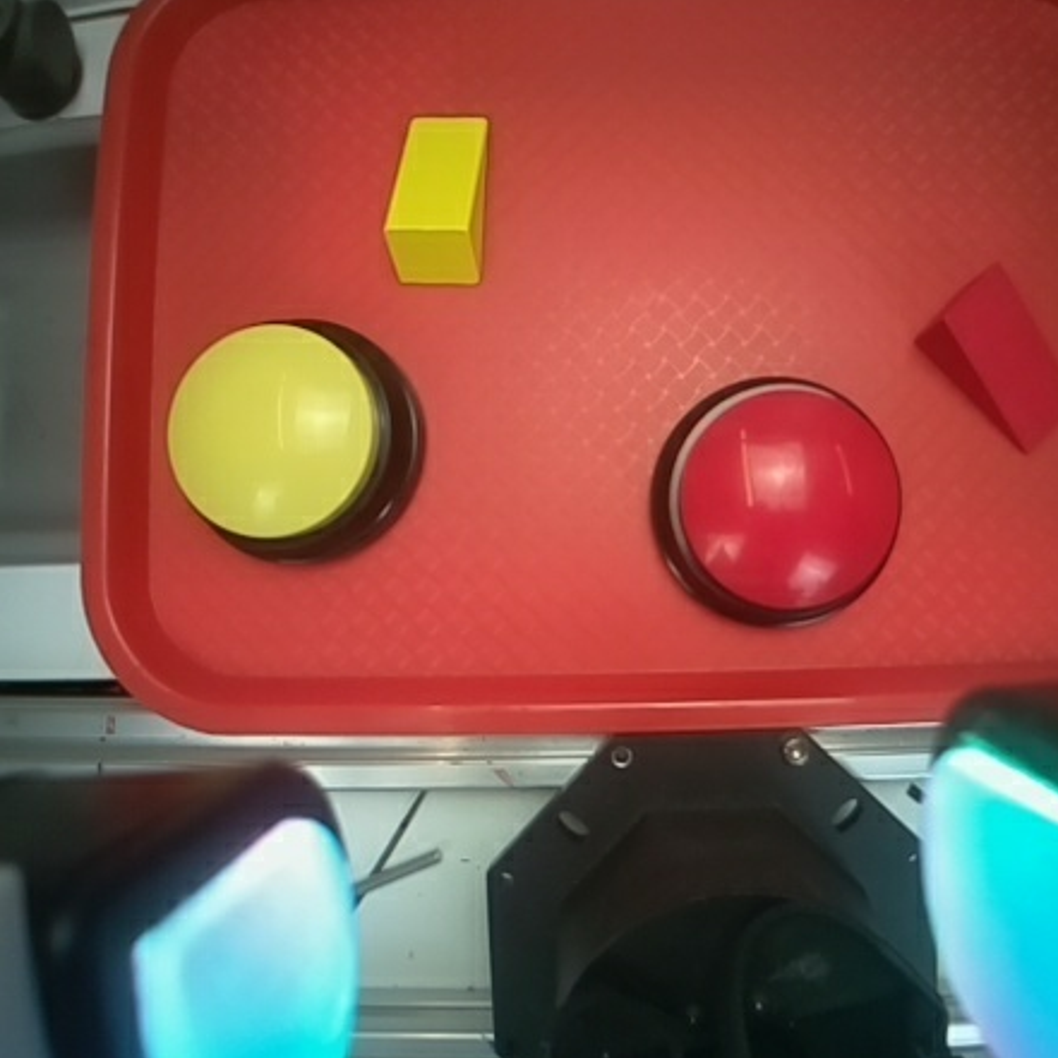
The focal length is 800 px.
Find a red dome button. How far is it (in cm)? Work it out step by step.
Location: (783, 495)
Edge pixels: (655, 517), (898, 487)
Span in pixels = √((898 − 655)² + (517 − 487)²) = 245 px
Physical span ≈ 8.4 cm
Depth = focal length × physical span ÷ span in pixels = 800 × 8.4 ÷ 245 = 27.4 cm
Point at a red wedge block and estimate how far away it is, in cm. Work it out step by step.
Location: (999, 351)
Edge pixels: (969, 398), (1038, 328)
Span in pixels = √((1038 − 969)² + (398 − 328)²) = 98 px
Physical span ≈ 3.8 cm
Depth = focal length × physical span ÷ span in pixels = 800 × 3.8 ÷ 98 = 31.0 cm
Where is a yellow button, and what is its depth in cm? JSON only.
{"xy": [274, 435], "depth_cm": 24.8}
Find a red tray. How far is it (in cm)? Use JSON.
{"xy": [639, 61], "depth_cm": 30.3}
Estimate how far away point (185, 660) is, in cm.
27.8
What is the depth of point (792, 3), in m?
0.304
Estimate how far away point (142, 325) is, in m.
0.287
